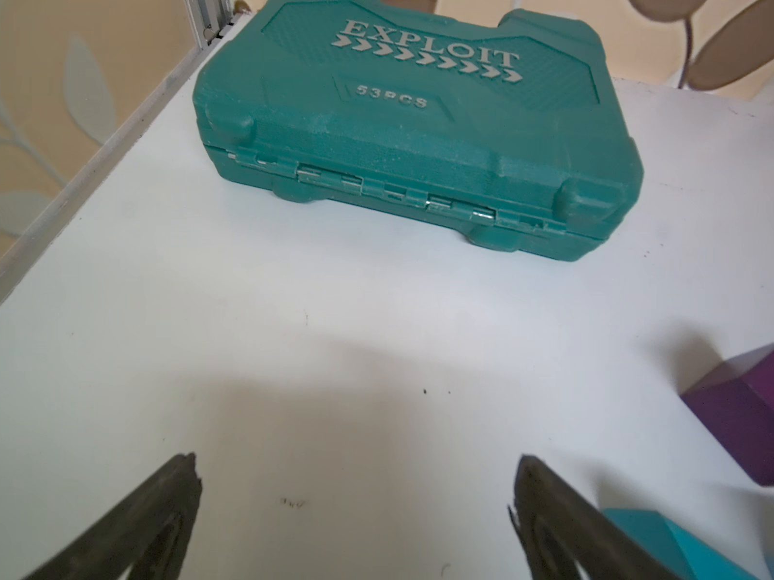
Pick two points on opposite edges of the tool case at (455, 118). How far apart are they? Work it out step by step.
Real size ~ 23.3 cm
Endpoints: (202, 69), (638, 155)
Apparent size = sqrt((638 - 202)**2 + (155 - 69)**2) = 444 px
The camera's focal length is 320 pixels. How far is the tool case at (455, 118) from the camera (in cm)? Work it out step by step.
Depth = focal length * real size / apparent size = 320 * 23.3 / 444 = 16.8 cm
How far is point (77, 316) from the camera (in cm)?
16.2
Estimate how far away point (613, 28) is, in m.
0.325
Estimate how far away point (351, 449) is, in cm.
13.9
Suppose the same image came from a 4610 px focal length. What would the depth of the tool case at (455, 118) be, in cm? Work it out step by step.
Depth = focal length * real size / apparent size = 4610 * 23.3 / 444 = 241.9 cm
